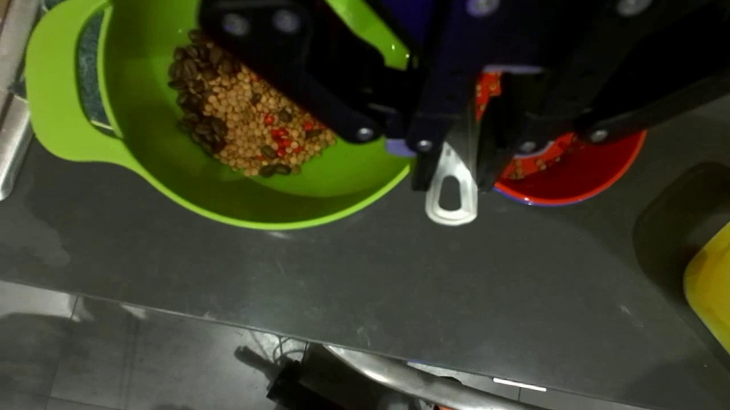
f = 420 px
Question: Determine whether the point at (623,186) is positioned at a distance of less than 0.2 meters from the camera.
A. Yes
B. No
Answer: B

